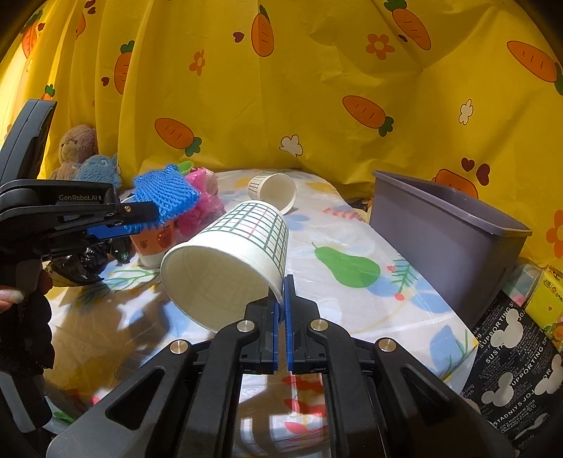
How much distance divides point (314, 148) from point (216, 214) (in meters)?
0.367

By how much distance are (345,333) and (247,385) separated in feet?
0.286

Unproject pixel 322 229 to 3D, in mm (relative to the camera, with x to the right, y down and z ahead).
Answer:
(61, -1, 310)

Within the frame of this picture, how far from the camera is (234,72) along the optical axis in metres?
0.415

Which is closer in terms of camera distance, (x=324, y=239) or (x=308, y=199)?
(x=324, y=239)

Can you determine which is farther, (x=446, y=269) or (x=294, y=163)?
(x=294, y=163)

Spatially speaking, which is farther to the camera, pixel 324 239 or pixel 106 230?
pixel 324 239

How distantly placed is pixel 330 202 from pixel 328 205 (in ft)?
0.054

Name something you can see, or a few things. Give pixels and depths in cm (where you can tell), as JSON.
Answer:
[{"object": "yellow carrot curtain", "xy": [317, 88], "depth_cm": 50.4}, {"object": "grey bin", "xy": [440, 240], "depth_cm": 17.8}, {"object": "pink net", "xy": [201, 208]}, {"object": "flowered tablecloth", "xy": [352, 299], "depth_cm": 18.4}, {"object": "blue net", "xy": [165, 194]}, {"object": "checked paper cup", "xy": [229, 254], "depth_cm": 9.0}]

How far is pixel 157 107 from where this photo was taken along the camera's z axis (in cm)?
48.3

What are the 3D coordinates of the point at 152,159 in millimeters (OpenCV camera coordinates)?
(-369, -207, 527)

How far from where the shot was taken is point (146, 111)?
45.5cm

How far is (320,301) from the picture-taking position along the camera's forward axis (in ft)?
0.606

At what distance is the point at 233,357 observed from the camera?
62mm

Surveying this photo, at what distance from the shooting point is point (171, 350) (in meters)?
0.062

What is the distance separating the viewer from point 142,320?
155 millimetres

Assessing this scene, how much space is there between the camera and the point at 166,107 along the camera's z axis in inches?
19.57

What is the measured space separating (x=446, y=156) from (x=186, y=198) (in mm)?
577
